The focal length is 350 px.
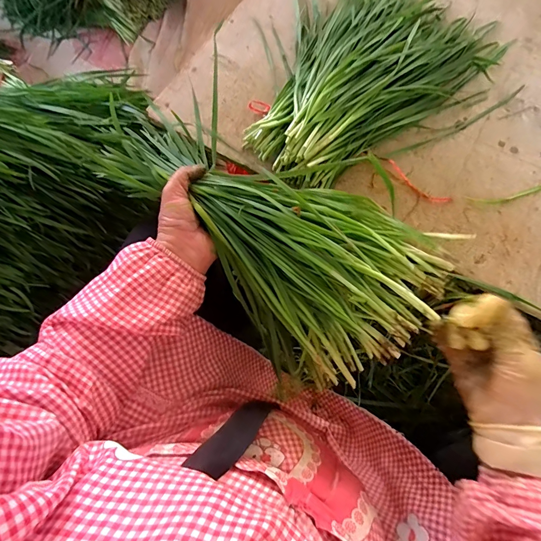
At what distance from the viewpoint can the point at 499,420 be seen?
27.5cm

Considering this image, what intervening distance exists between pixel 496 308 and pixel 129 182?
376 millimetres

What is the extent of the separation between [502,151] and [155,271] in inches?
19.76

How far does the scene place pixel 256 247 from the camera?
0.341 meters

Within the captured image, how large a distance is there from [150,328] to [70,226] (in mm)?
388

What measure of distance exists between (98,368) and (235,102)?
42.9cm

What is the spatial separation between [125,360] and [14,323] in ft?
0.988

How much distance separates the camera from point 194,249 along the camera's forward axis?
0.343 metres

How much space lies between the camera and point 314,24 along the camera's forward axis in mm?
560

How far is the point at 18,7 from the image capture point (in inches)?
43.21

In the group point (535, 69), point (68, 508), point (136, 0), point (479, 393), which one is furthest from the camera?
point (136, 0)

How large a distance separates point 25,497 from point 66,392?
146 millimetres

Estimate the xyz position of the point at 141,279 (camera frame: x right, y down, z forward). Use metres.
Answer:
(-0.117, 0.008, 0.316)

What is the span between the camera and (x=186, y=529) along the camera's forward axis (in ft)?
0.556

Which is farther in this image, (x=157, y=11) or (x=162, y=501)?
(x=157, y=11)

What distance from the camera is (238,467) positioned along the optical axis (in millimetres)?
266

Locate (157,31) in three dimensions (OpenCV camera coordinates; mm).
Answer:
(-357, -752, 1094)

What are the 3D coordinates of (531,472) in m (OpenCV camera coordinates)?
(0.192, 0.149, 0.255)

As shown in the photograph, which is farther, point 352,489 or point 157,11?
point 157,11

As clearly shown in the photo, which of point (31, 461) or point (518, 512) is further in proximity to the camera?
point (518, 512)

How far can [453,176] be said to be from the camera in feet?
1.594

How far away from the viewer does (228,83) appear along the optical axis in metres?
0.547

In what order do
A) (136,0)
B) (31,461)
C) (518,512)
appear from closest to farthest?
1. (31,461)
2. (518,512)
3. (136,0)
